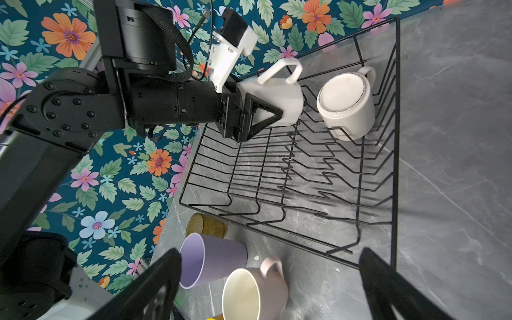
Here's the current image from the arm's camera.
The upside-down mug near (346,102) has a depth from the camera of 275 mm.
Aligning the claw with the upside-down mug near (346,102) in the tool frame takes 123 mm to the right and 33 mm up.
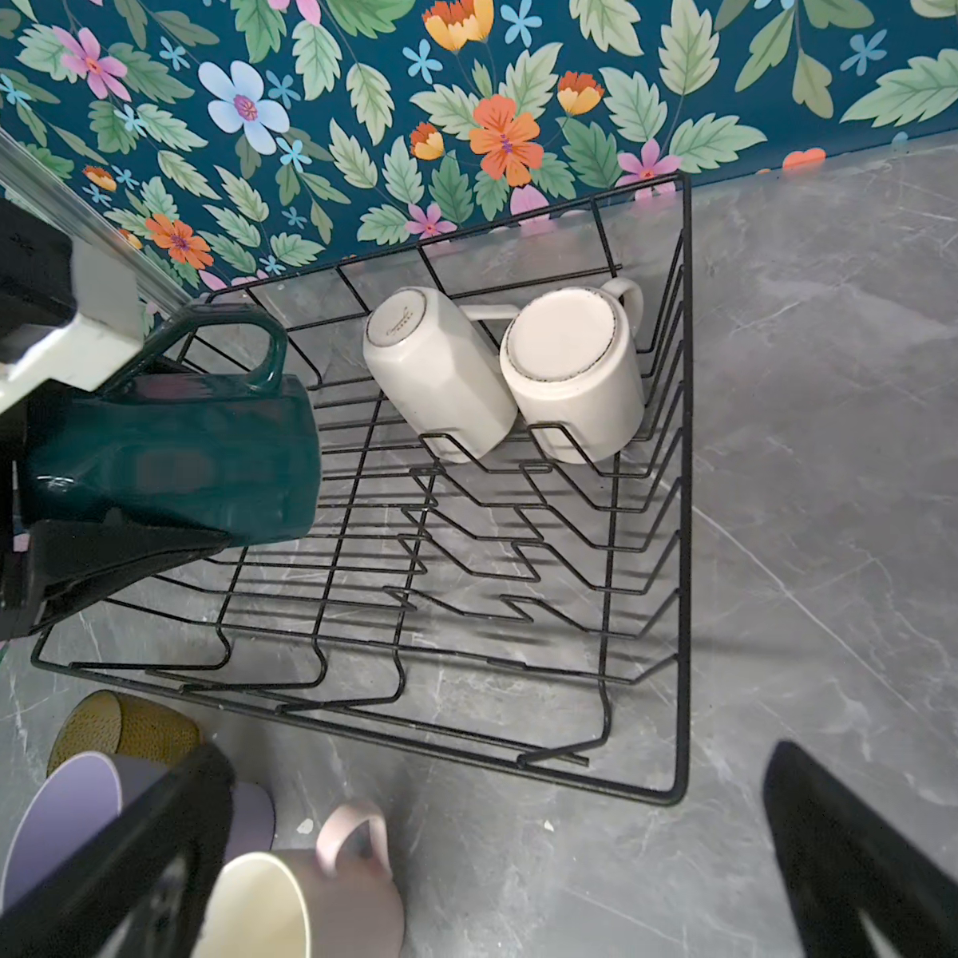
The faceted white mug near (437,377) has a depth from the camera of 349 mm.
